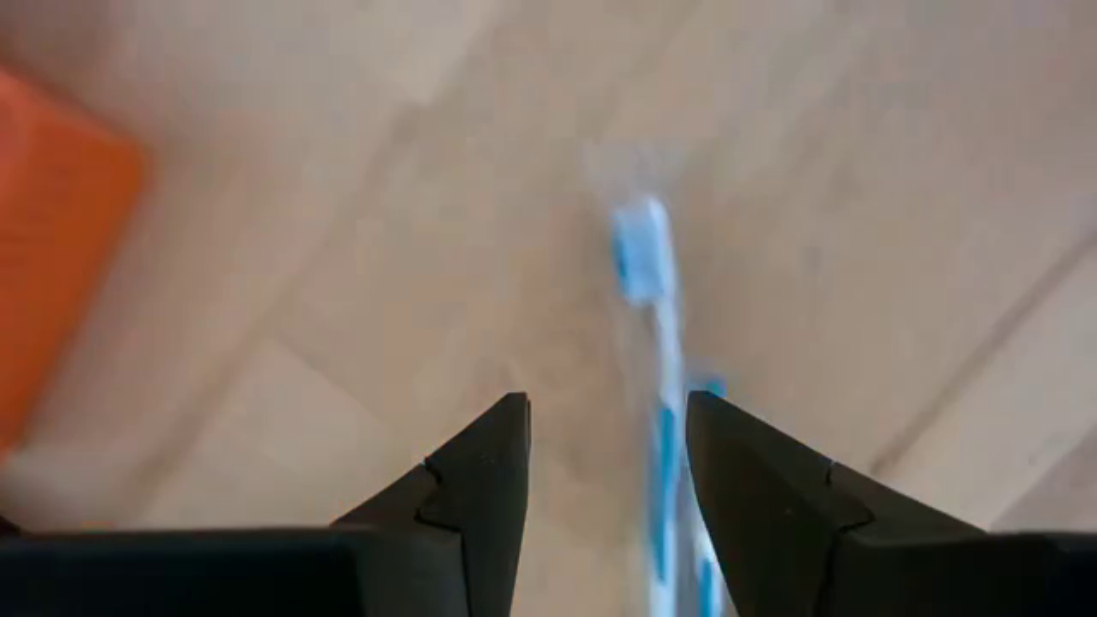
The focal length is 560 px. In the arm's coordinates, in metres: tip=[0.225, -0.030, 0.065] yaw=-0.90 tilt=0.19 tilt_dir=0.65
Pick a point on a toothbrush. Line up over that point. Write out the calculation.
Toothbrush: at (645, 273)
Spot straight below the gripper: (583, 334)
Gap right in the picture ≈ 0.020 m
Gap up in the picture ≈ 0.021 m
Picture right, in the arm's axes = (cos(yaw), sin(yaw)) = (cos(-0.90), sin(-0.90)) = (0.622, -0.783)
Picture up, in the arm's axes = (-sin(yaw), cos(yaw)) = (0.783, 0.622)
Move = gap right · picture right + gap up · picture up = 0.020 · (0.622, -0.783) + 0.021 · (0.783, 0.622) = (0.029, -0.003) m
Goal = tip + move = (0.225, -0.030) + (0.029, -0.003) = (0.254, -0.033) m
Length of the move = √(0.029² + (-0.003)²) = 0.029 m
Lined up before moving (within 0.02 m)? 0.029 ≥ 0.02, so no
